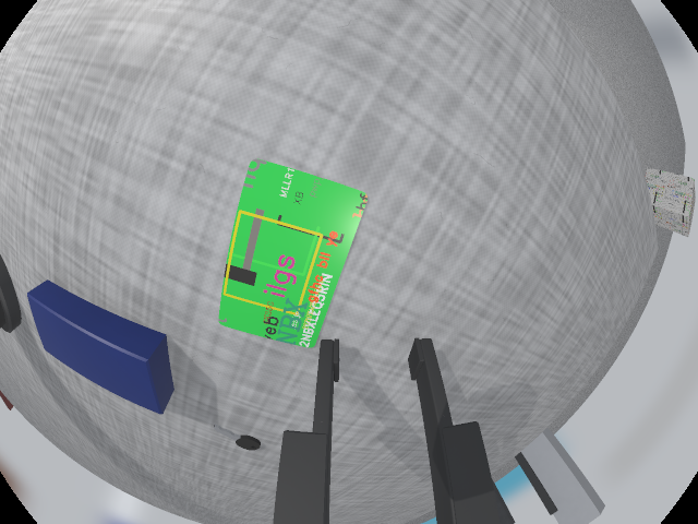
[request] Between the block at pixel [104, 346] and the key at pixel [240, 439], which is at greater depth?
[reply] The key.
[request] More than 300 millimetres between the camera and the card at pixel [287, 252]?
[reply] Nope.
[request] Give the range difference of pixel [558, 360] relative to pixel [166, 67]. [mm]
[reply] 118 millimetres.
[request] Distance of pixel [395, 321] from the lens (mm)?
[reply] 134 millimetres.
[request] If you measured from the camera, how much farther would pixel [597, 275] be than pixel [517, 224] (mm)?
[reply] 33 millimetres.
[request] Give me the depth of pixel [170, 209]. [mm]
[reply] 97 millimetres.
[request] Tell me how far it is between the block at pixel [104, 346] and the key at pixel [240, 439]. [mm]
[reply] 125 millimetres.
